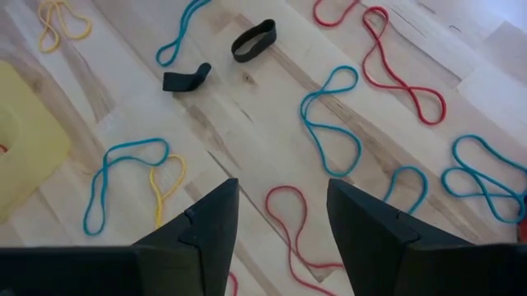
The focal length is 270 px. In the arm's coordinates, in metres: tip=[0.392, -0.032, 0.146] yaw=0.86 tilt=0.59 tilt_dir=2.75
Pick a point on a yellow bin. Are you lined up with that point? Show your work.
Yellow bin: pixel (25, 143)
Where the gripper would land: (306, 199)
Error right in the picture ~ -0.267 m
Error up in the picture ~ 0.051 m
Picture right, in the arm's axes = (cos(yaw), sin(yaw)) = (cos(0.86), sin(0.86)) = (0.652, 0.758)
Picture up, in the arm's axes = (-sin(yaw), cos(yaw)) = (-0.758, 0.652)
Move = error right * picture right + error up * picture up = -0.267 * (0.652, 0.758) + 0.051 * (-0.758, 0.652) = (-0.213, -0.169) m
New position = tip + move = (0.392, -0.032) + (-0.213, -0.169) = (0.179, -0.201) m
Length of the move = sqrt((-0.213)**2 + (-0.169)**2) = 0.272 m
Lined up (within 0.02 m)? 0.272 >= 0.02, so no
